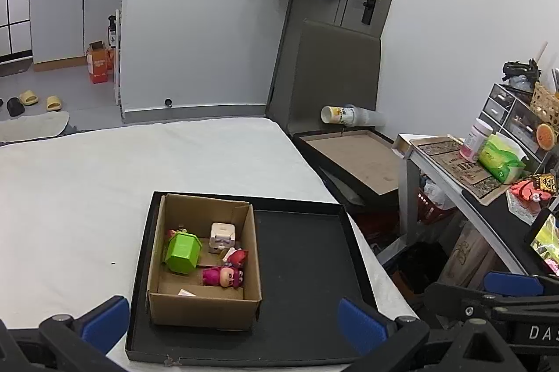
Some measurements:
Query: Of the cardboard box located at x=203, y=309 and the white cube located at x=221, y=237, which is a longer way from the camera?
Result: white cube
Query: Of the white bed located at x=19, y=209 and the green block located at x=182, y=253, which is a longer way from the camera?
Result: white bed
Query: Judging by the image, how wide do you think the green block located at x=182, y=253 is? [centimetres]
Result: 5
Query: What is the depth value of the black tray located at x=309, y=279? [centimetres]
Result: 59
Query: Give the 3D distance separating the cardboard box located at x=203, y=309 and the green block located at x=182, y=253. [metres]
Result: 0.11
